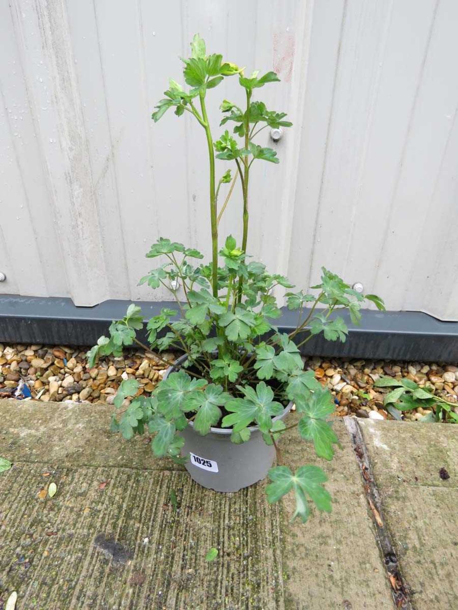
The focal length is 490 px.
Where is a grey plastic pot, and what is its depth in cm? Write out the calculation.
Pixel: (226, 456)
Opposite edges: (181, 434), (267, 470)
Span in pixels = √((267 − 181)² + (470 − 434)²) = 93 px
Actual span ≈ 17.6 cm
Depth = focal length × actual span / span in pixels = 490 × 17.6 / 93 = 92.7 cm
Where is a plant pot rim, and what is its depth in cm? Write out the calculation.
Pixel: (225, 429)
Opposite edges: (165, 374), (274, 421)
Span in pixels = √((274 − 165)² + (421 − 374)²) = 119 px
Actual span ≈ 20.6 cm
Depth = focal length × actual span / span in pixels = 490 × 20.6 / 119 = 84.8 cm
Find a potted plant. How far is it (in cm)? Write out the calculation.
Pixel: (231, 328)
Opposite edges: (198, 35), (242, 485)
Span in pixels = √((242 − 198)² + (485 − 35)²) = 452 px
Actual span ≈ 77.2 cm
Depth = focal length × actual span / span in pixels = 490 × 77.2 / 452 = 83.7 cm
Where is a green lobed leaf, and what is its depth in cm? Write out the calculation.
Pixel: (317, 421)
Opposite edges: (311, 393), (325, 458)
Span in pixels = √((325 − 311)² + (458 − 393)²) = 66 px
Actual span ≈ 10.1 cm
Depth = focal length × actual span / span in pixels = 490 × 10.1 / 66 = 75.0 cm
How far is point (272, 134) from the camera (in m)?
1.089
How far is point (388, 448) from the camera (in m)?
1.071
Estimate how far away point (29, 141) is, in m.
1.177
